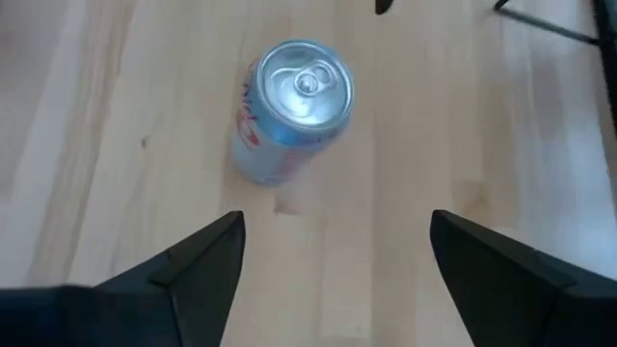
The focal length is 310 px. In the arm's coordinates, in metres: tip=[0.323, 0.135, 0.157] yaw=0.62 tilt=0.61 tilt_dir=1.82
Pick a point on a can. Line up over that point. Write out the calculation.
Can: at (294, 112)
Spot straight below the gripper: (272, 234)
Error right in the picture: about -0.007 m, after correcting for the viewing angle (in raw pixels, the point is right of the landing spot)
Error up in the picture: about 0.059 m
Picture right, in the arm's axes = (cos(yaw), sin(yaw)) = (cos(0.62), sin(0.62)) = (0.814, 0.581)
Picture up, in the arm's axes = (-sin(yaw), cos(yaw)) = (-0.581, 0.814)
Move = error right * picture right + error up * picture up = -0.007 * (0.814, 0.581) + 0.059 * (-0.581, 0.814) = (-0.040, 0.044) m
Goal = tip + move = (0.323, 0.135) + (-0.040, 0.044) = (0.283, 0.179) m
Length of the move = sqrt((-0.040)^2 + 0.044^2) = 0.059 m
Lined up before moving (within 0.02 m)? 0.059 >= 0.02, so no
